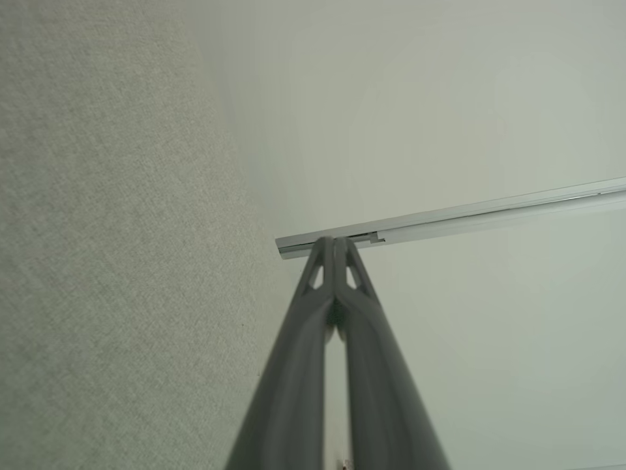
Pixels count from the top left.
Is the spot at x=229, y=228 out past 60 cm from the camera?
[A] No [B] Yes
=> [A]
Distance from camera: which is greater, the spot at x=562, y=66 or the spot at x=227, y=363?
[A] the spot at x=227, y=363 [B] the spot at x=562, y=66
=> [B]
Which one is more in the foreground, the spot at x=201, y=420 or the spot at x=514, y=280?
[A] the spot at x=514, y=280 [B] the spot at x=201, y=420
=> [B]
